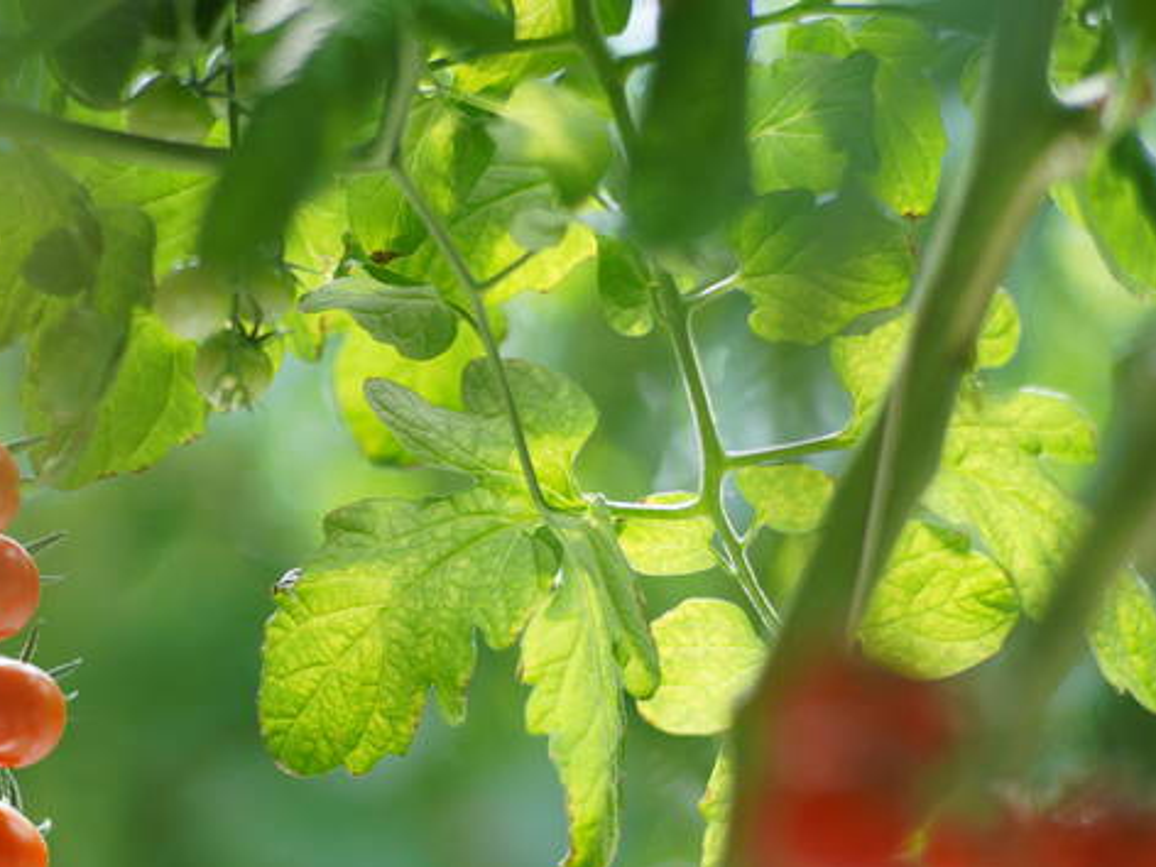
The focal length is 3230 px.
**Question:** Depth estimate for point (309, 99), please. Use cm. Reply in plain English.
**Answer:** I'd estimate 52.3 cm.

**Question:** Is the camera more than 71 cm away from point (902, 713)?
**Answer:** no

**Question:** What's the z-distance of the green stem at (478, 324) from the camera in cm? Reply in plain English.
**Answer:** It's 67.3 cm away.

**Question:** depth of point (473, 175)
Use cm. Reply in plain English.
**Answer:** It's roughly 69.3 cm from the lens.

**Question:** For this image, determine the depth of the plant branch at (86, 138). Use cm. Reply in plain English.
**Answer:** The plant branch at (86, 138) sits about 61.0 cm away.

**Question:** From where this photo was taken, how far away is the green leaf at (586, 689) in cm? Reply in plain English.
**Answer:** Estimated at 68.1 cm.

